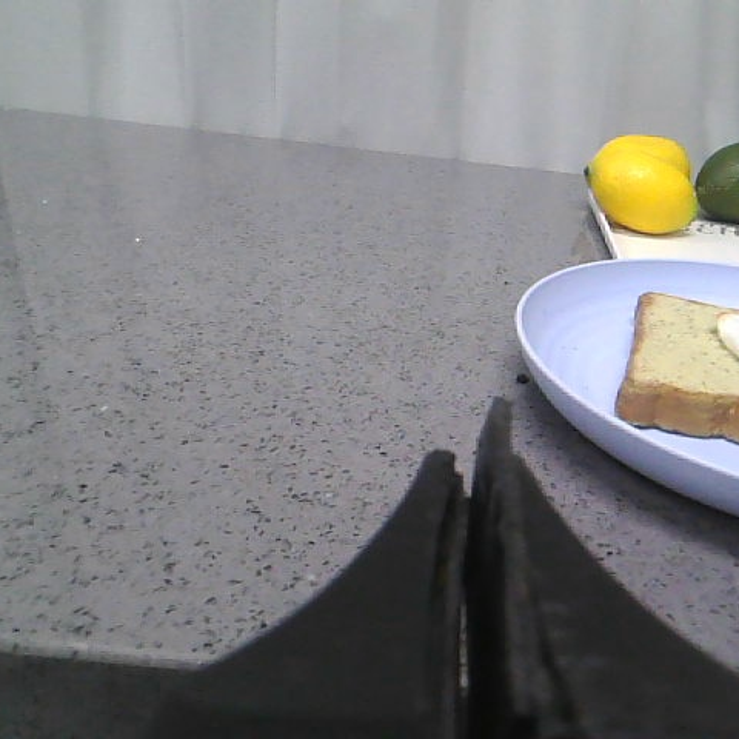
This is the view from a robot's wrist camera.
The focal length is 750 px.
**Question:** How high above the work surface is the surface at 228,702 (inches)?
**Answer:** 4.2 inches

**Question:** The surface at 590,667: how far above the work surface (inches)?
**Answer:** 4.2 inches

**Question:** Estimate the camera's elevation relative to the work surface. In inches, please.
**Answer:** 6.1 inches

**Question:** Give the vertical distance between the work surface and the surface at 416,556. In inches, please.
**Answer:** 3.8 inches

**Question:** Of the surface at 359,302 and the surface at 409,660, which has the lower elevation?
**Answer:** the surface at 359,302

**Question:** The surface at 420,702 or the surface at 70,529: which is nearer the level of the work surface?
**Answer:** the surface at 70,529

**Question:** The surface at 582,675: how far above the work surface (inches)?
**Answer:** 4.2 inches

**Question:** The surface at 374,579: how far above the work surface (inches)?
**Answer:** 3.9 inches

